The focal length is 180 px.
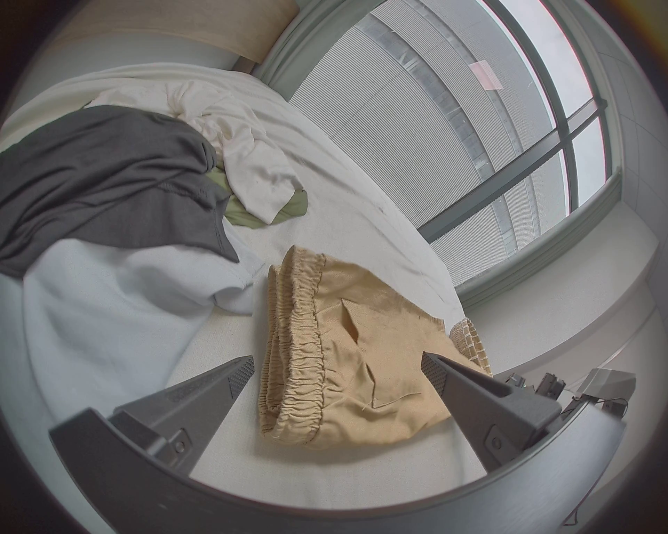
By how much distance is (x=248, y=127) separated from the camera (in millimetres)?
208

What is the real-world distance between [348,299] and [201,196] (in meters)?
0.178

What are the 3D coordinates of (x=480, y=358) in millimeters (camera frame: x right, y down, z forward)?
(543, 337, 506)

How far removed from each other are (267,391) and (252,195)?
0.207 metres

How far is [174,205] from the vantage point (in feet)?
0.349

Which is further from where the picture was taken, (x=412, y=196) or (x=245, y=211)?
(x=412, y=196)

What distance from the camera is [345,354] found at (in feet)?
0.445

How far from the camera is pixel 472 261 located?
5.007 ft

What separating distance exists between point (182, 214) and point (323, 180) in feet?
1.177

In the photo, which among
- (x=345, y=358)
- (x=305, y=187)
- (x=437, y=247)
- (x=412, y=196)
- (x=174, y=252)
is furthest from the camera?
(x=437, y=247)

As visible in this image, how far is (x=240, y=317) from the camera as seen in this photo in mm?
144

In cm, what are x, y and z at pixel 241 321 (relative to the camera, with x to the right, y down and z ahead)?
(-8.0, 4.7, 14.3)

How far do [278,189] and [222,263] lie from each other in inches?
6.13

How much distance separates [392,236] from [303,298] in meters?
0.490

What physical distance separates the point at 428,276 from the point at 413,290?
0.873ft

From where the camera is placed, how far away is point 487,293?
1.471 metres

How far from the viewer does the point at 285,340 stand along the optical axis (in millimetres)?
119

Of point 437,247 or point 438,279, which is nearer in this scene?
point 438,279

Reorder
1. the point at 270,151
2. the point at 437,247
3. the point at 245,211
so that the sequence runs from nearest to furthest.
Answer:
the point at 245,211, the point at 270,151, the point at 437,247

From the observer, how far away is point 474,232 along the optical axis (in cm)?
131.3

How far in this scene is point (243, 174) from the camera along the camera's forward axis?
19.1cm

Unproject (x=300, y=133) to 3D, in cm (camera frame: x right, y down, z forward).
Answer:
(-11.1, -44.6, 50.9)
